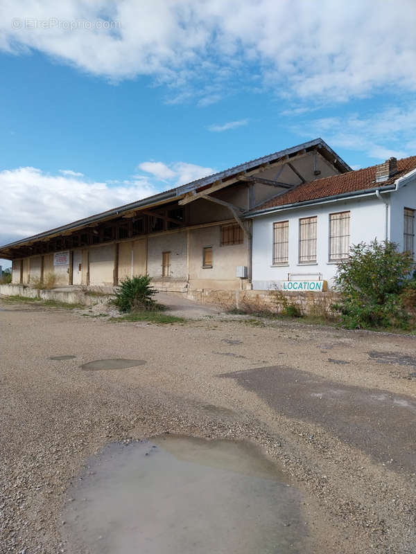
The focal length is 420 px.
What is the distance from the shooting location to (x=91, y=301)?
734 inches

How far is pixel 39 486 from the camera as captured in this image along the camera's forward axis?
2770 mm

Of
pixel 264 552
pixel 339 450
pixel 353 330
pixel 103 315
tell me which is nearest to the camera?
pixel 264 552

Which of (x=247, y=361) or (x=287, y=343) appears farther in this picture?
(x=287, y=343)

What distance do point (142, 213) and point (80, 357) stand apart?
1326 centimetres

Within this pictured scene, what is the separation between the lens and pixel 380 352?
7.59 meters

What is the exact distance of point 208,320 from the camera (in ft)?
42.9

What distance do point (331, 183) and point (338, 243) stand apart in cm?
324

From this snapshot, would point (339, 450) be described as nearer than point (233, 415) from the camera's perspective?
Yes

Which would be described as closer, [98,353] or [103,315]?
[98,353]

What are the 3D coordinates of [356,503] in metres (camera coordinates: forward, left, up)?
(2.61, -0.92, -1.41)

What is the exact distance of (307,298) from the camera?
13.9 m

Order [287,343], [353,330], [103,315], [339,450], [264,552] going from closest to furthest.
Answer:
[264,552] < [339,450] < [287,343] < [353,330] < [103,315]

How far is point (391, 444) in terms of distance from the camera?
11.3 feet

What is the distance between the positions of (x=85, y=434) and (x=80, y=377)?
83.8 inches

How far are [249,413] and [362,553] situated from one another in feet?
6.98

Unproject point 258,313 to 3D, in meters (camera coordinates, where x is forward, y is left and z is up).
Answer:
(14.82, -1.77, -1.28)

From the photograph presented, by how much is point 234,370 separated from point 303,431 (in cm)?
242

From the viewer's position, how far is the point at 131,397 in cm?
477

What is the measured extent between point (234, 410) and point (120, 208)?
16.3 meters

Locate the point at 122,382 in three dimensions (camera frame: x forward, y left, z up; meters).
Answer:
(5.42, 1.10, -1.36)

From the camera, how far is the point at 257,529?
2334mm

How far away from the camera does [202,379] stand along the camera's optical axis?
220 inches
